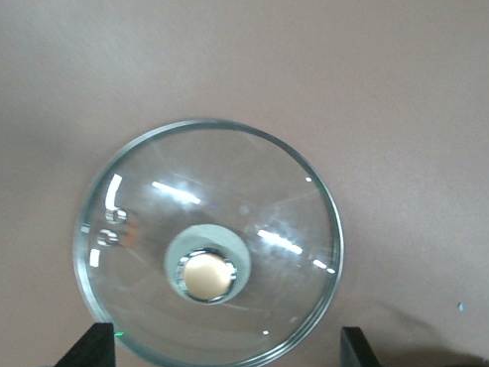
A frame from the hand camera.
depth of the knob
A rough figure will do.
290 millimeters
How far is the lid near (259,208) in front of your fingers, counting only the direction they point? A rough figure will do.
191 millimeters
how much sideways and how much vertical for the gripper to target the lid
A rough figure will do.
right by 17 millimeters, up by 39 millimeters
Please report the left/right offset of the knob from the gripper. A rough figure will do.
left by 23 millimeters
